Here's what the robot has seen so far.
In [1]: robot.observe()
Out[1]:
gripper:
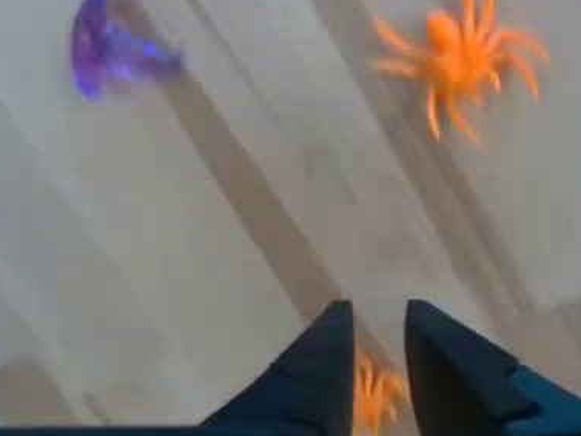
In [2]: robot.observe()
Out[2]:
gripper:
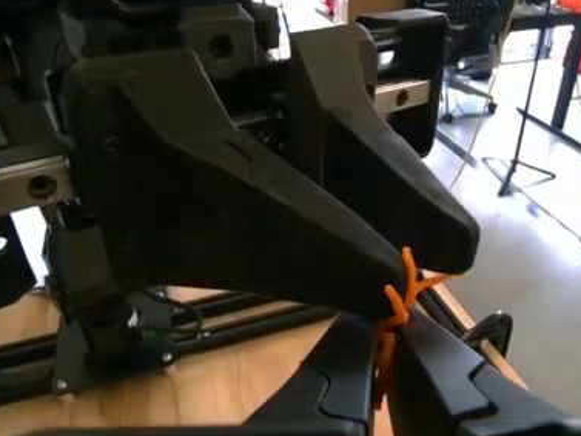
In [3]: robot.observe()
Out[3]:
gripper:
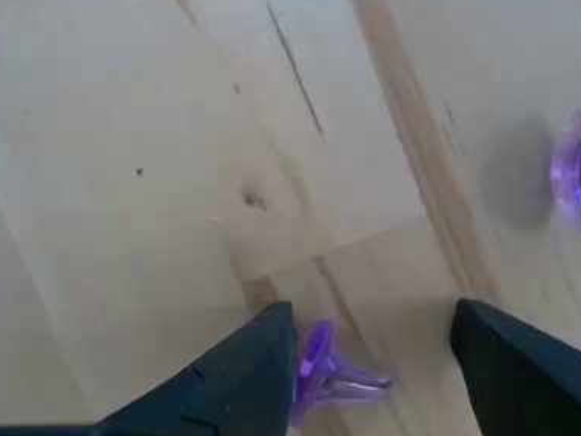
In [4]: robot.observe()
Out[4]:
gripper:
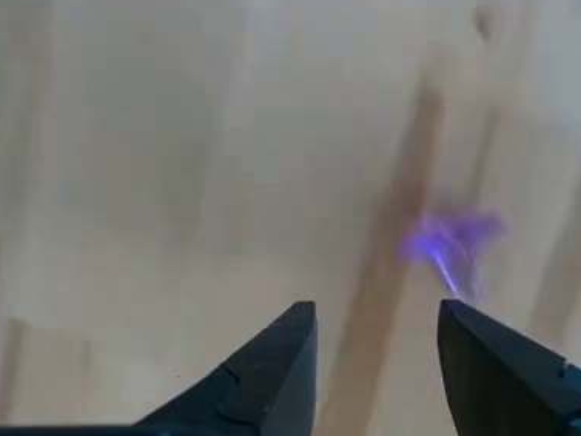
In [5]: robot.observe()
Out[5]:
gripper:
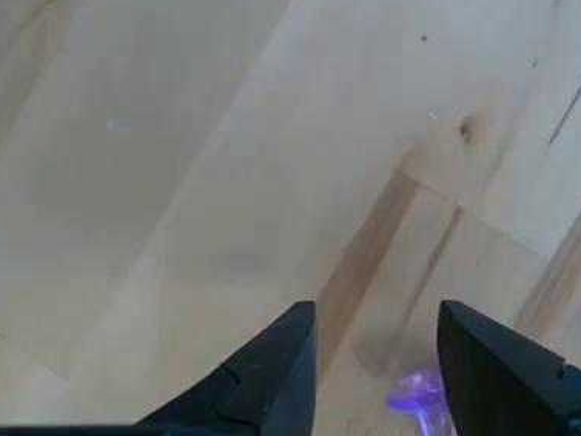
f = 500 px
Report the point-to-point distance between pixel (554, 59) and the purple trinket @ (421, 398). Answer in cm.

8.9 centimeters

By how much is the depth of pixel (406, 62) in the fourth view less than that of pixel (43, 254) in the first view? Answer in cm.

4.2 centimeters

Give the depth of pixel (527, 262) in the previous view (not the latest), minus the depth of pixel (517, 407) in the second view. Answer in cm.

5.9 centimeters

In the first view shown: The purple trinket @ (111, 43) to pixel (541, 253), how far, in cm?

11.4 centimeters

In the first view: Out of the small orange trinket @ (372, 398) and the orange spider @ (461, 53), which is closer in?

the orange spider

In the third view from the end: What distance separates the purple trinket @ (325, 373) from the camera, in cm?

11.0 centimeters

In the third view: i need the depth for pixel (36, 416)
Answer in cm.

12.1 centimeters

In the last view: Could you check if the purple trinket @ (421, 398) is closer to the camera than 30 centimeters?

yep

